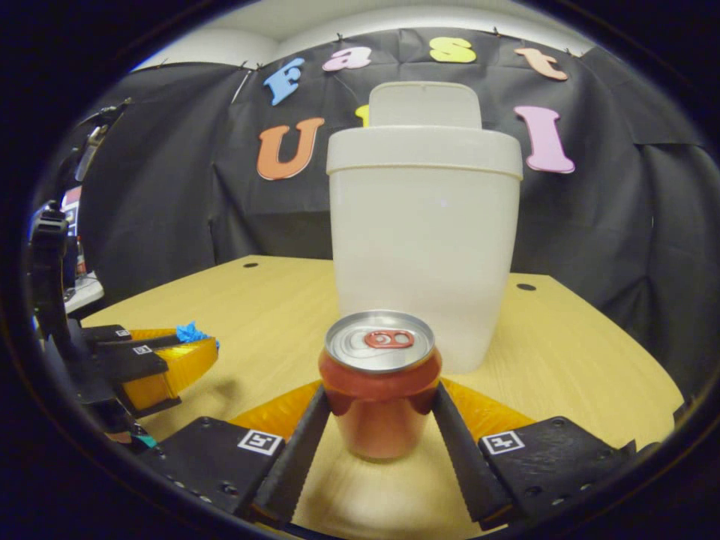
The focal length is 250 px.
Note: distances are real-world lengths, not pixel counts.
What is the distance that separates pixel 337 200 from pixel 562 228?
72.3 centimetres

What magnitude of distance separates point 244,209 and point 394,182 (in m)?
0.939

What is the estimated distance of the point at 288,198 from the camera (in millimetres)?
866

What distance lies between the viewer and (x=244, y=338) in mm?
343

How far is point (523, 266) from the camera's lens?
0.643 metres

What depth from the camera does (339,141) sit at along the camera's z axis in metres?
0.214

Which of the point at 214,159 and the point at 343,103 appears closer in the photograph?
the point at 343,103

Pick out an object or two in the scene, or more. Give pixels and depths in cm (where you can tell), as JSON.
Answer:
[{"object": "white bin", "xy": [421, 247], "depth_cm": 22.7}, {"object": "red pop can", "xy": [381, 397], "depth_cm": 9.3}, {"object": "paper", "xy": [187, 331]}]

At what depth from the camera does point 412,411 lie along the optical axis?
10.1 centimetres

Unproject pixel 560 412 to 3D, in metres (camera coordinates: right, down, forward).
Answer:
(0.208, 0.172, 0.138)

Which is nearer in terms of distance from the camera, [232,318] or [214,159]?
[232,318]

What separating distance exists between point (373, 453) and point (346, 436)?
24 mm

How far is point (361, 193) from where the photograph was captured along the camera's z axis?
0.745 feet

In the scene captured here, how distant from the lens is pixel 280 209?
88.7 cm

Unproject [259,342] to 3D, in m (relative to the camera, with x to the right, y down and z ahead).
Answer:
(-0.158, 0.125, 0.334)

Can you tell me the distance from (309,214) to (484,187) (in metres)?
0.737

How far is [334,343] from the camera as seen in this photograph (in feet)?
0.372

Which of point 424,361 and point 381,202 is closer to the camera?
point 424,361
